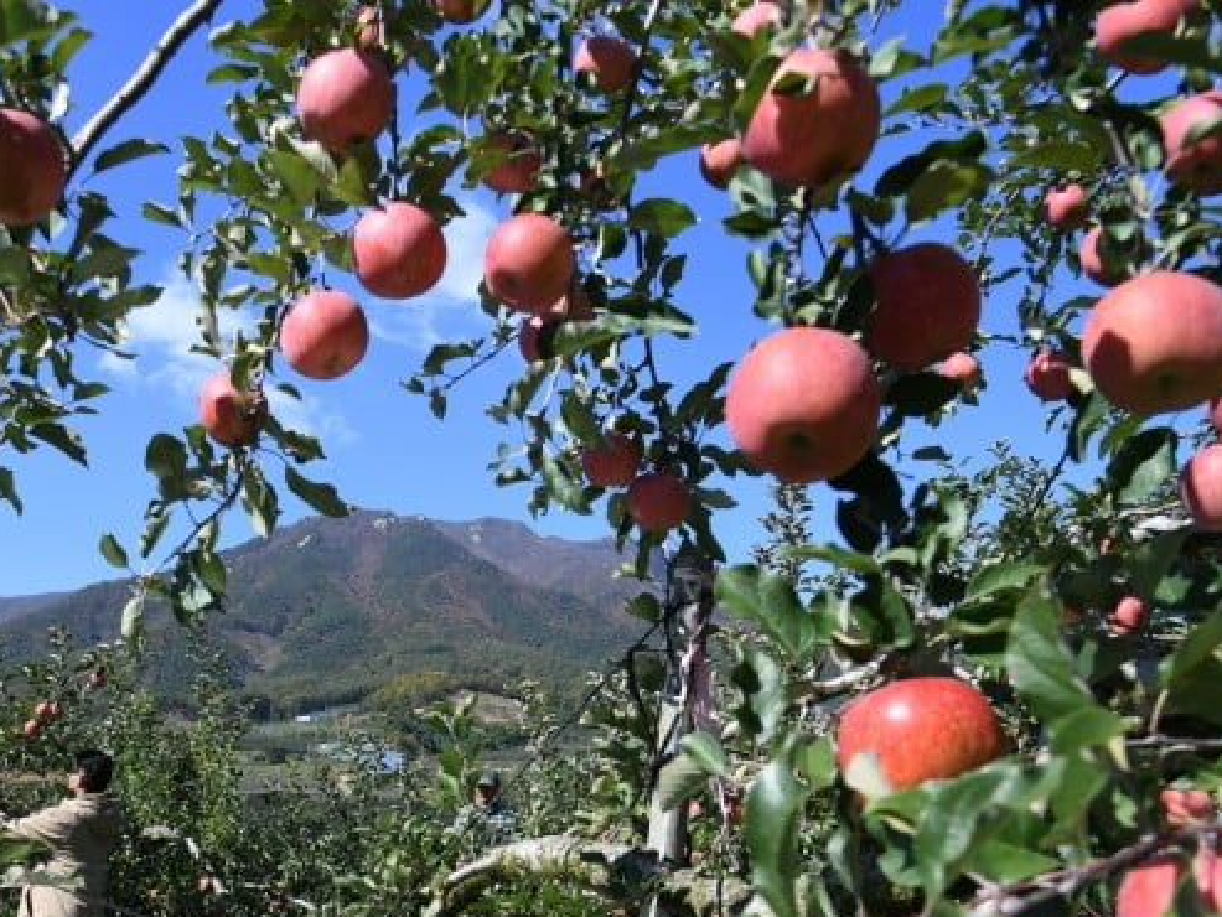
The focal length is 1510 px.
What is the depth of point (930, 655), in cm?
99.4
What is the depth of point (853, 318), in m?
1.015
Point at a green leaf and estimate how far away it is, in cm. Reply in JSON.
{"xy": [774, 833], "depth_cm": 81.2}
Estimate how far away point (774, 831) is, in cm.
81.2
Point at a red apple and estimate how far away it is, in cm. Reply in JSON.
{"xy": [920, 729], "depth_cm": 90.8}
